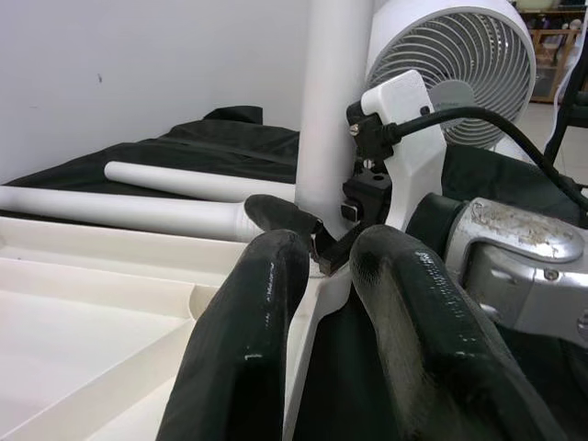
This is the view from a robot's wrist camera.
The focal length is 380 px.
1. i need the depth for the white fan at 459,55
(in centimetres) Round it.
44cm
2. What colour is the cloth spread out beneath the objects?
The cloth is black.
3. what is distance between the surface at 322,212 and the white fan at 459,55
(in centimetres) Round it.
34cm
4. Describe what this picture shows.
A close-up view past two dark gripper fingers shows a white panel with raised edges, white tubes on a black cloth, another robotic gripper with a cable, and a white fan in the background.
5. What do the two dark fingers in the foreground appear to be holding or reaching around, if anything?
They are positioned around the edge of a white panel, but it isn't clear whether they are gripping it.
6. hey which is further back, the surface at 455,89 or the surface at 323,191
the surface at 455,89
